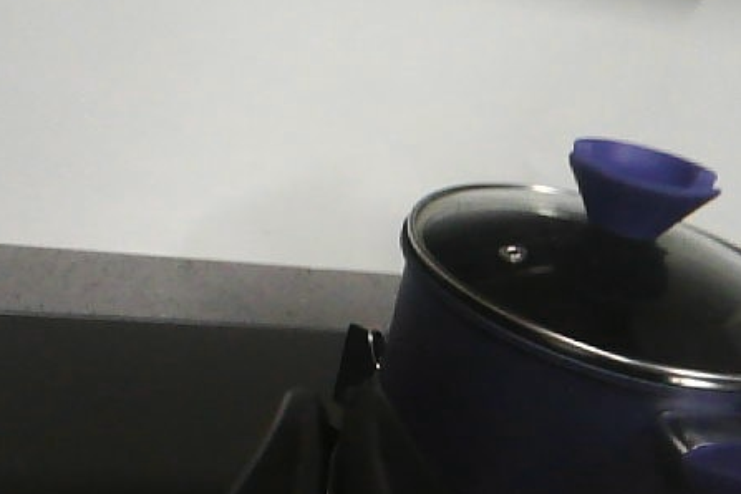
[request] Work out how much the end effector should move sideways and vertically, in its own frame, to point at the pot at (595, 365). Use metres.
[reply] Right: 0.088 metres; down: 0.069 metres
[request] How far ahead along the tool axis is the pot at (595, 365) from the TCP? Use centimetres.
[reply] Around 13.8 centimetres
